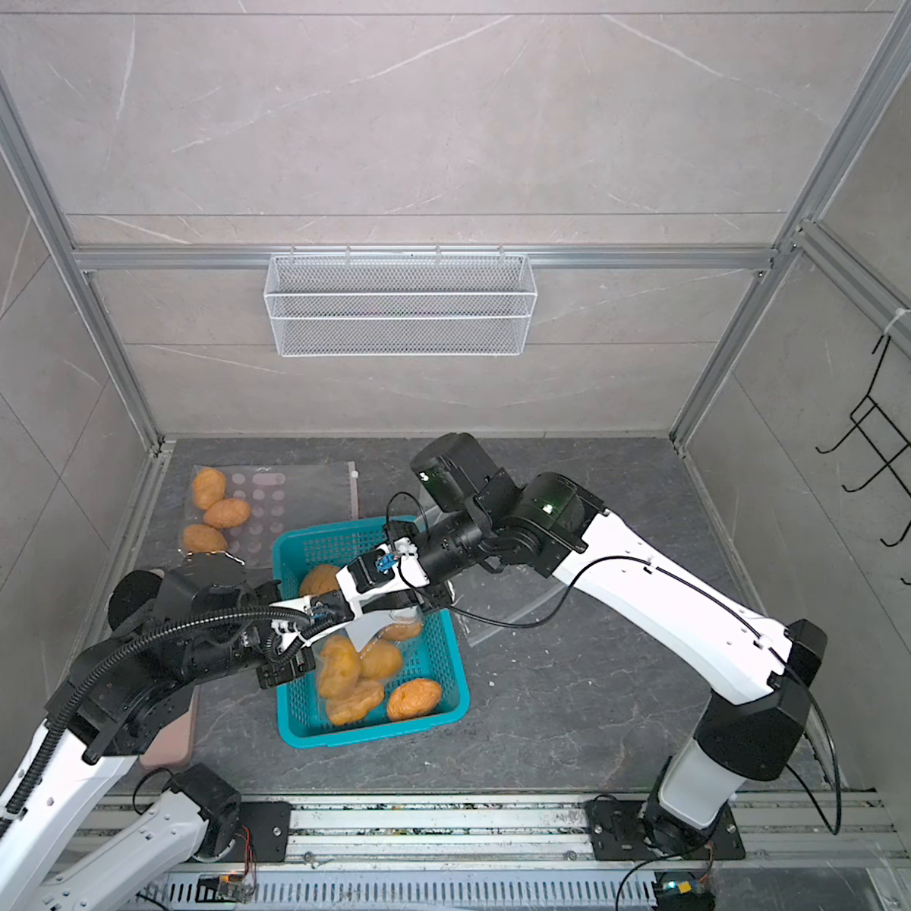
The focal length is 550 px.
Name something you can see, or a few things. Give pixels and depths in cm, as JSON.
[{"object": "clear pink-print zipper bag", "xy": [236, 512], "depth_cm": 104.5}, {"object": "wrinkled brown potato", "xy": [209, 483], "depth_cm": 108.5}, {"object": "wrinkled orange potato bottom", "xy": [415, 698], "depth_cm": 80.9}]
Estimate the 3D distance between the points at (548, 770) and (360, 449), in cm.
70.6
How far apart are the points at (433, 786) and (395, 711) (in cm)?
11.6
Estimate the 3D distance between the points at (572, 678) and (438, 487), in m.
0.54
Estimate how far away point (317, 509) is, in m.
1.11
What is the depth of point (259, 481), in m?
1.15
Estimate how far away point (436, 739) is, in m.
0.83
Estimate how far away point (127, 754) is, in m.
0.43
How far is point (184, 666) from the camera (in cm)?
46.2
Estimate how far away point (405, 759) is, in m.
0.82
